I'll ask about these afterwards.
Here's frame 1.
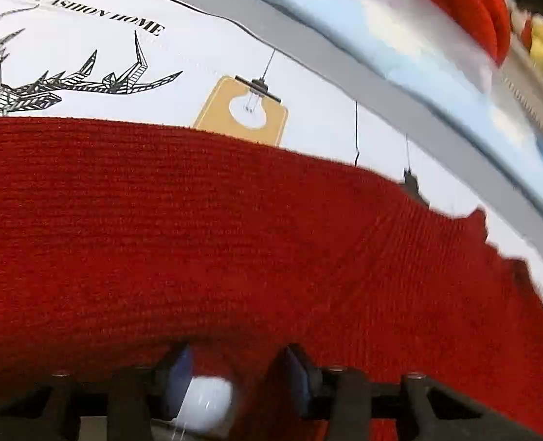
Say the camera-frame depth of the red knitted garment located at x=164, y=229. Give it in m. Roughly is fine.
0.15 m
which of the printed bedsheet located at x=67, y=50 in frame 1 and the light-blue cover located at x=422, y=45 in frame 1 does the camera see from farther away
The light-blue cover
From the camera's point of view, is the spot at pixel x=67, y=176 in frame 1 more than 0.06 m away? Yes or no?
Yes
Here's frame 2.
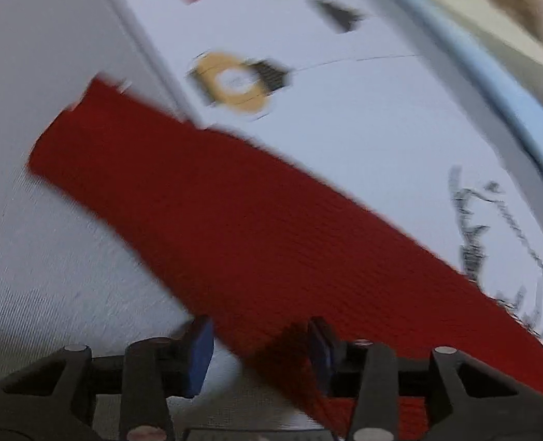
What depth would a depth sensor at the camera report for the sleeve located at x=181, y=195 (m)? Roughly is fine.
0.18 m
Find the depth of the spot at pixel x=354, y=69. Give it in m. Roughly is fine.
0.29 m
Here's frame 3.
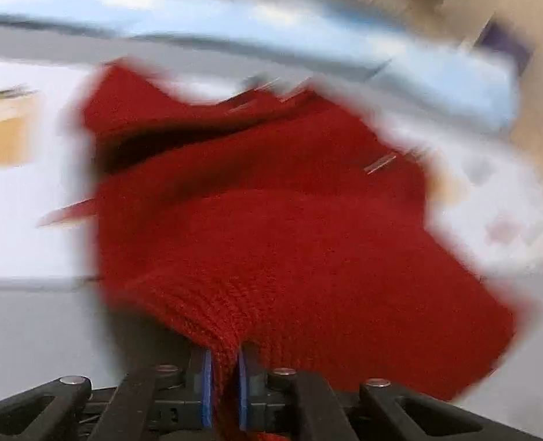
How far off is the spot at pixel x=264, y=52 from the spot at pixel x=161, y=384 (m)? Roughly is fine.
0.69 m
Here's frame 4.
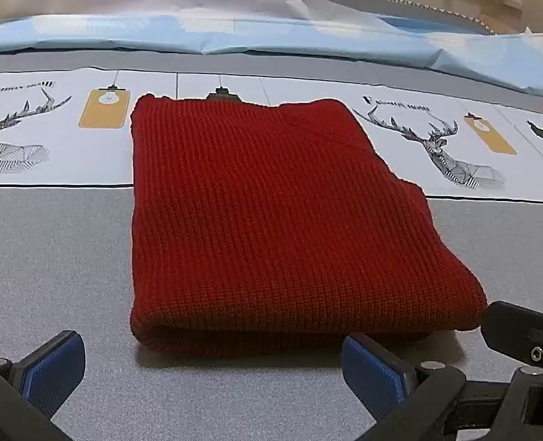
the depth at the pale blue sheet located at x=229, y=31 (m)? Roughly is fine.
0.89 m
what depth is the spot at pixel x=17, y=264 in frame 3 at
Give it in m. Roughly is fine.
0.29 m
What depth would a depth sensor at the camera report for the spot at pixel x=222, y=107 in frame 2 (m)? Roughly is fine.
0.22 m
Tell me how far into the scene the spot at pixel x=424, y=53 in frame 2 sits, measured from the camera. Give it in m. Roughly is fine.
0.36 m
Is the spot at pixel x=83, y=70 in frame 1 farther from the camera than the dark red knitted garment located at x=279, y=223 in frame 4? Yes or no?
No
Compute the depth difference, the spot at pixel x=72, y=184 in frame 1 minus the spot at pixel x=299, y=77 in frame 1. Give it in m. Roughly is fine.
-0.15 m
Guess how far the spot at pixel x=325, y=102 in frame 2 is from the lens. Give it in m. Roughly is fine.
0.26 m
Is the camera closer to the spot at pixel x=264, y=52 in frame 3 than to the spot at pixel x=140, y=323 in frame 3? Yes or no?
No
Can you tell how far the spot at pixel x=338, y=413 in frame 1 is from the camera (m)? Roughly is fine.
0.07 m
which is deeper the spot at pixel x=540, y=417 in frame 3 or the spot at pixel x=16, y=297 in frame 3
The spot at pixel x=540, y=417 in frame 3
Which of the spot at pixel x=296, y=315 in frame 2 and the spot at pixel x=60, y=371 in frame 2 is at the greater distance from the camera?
The spot at pixel x=296, y=315 in frame 2
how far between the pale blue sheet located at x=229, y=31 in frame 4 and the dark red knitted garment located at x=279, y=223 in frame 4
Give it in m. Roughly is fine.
0.66 m
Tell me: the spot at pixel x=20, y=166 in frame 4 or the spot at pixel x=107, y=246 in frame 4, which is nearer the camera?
The spot at pixel x=107, y=246 in frame 4
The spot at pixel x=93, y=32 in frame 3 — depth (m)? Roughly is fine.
0.55 m
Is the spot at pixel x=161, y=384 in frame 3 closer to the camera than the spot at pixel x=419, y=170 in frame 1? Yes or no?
Yes
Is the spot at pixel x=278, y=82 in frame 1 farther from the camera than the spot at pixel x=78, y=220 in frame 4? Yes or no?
No
